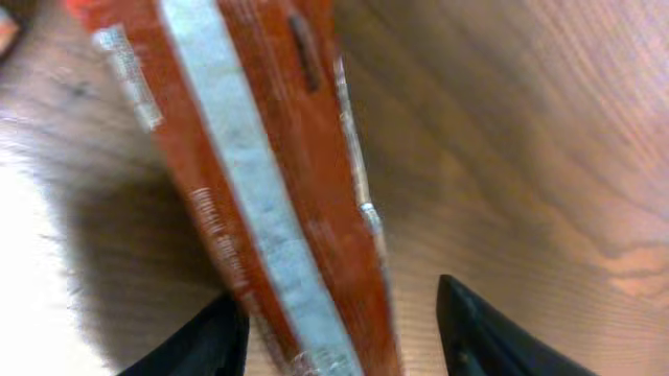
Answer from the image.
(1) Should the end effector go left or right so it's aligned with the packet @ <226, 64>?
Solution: Left
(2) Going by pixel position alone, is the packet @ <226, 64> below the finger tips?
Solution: No
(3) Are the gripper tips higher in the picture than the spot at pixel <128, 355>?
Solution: Yes
